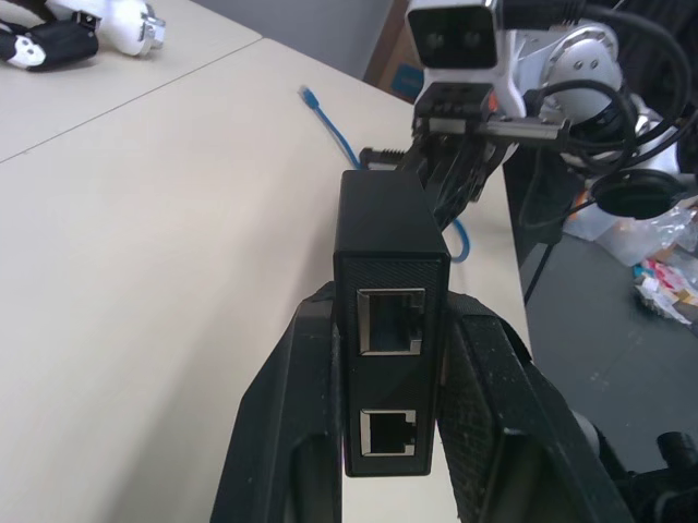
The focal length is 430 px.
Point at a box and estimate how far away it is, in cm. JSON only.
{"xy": [389, 316], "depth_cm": 7.9}
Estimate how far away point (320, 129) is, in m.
0.468
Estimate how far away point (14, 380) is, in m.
0.184
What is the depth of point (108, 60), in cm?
41.5
